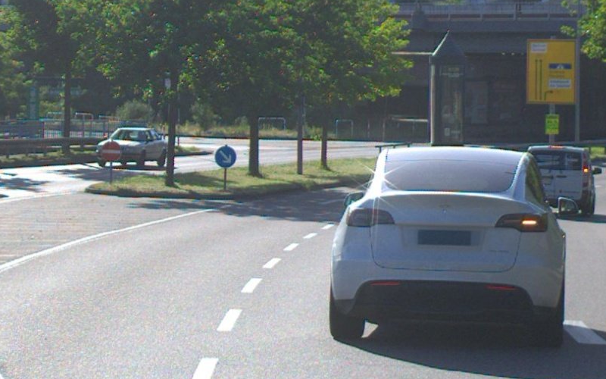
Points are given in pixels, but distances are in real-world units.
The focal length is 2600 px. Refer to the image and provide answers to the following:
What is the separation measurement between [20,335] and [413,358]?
11.7 ft

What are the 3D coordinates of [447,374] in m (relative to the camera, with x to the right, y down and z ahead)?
(1.05, 1.34, 19.02)

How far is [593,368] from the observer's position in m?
20.0

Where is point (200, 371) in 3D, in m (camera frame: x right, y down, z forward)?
(-0.73, 1.29, 18.59)

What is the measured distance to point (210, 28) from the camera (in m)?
70.2

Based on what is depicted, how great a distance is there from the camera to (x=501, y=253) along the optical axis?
20.0 metres

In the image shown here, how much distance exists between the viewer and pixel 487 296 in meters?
19.9

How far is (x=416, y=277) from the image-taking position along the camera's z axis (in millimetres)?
20013

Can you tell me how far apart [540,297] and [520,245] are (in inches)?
16.7

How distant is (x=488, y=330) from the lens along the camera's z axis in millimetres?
20109

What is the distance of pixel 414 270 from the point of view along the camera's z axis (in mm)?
20041

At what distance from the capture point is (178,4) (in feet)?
233

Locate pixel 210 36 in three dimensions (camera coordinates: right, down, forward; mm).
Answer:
(-2485, -4091, 69761)

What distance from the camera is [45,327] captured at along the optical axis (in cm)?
2263

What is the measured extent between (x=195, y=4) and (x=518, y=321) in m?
50.7
